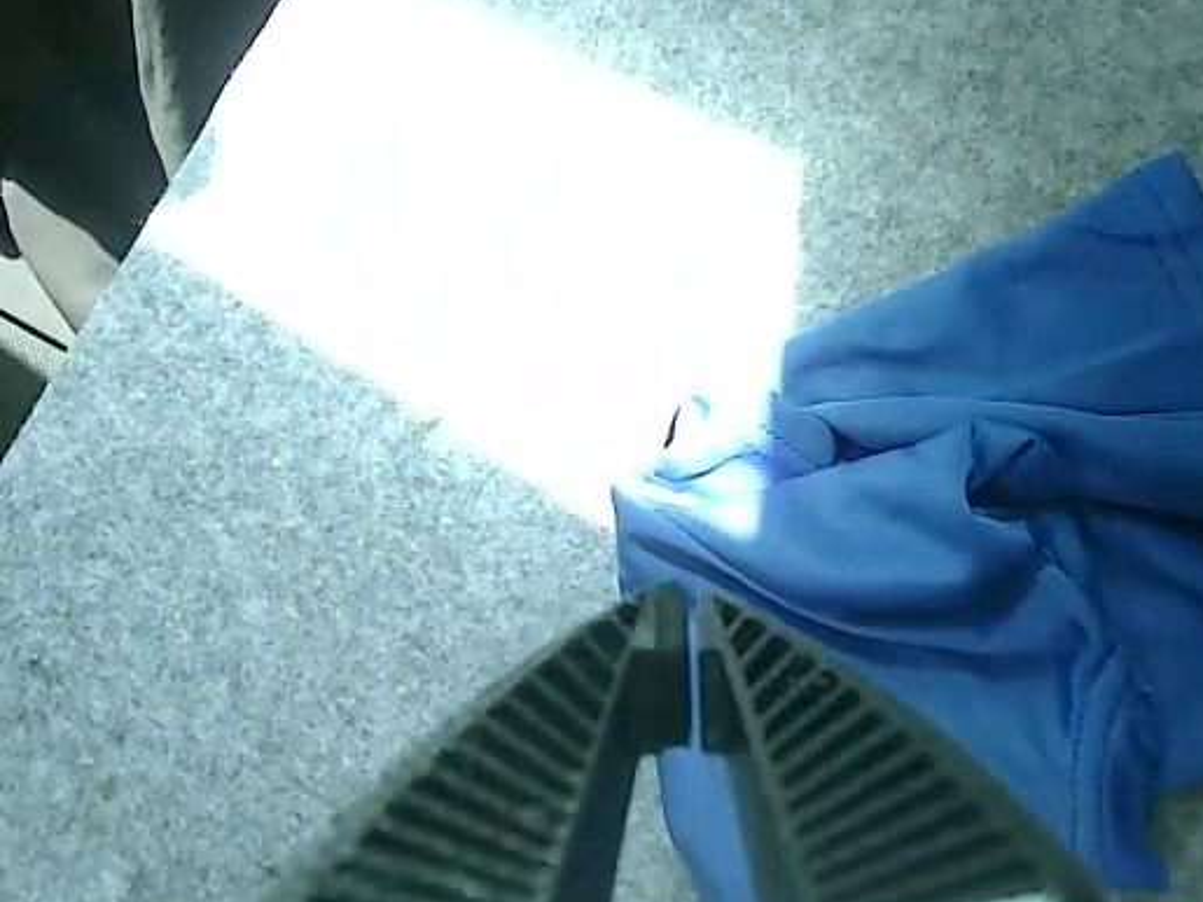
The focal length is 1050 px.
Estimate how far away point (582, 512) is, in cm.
32.1
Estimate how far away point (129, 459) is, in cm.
35.4
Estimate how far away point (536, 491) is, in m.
0.325
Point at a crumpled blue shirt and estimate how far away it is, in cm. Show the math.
Location: (1099, 512)
Opposite edges: (898, 290), (1163, 787)
Size in the image = sqrt((1163 - 898)**2 + (787 - 290)**2) = 563 px
Actual size ~ 15.1 cm
Depth = focal length * actual size / size in the image = 1050 * 15.1 / 563 = 28.2 cm
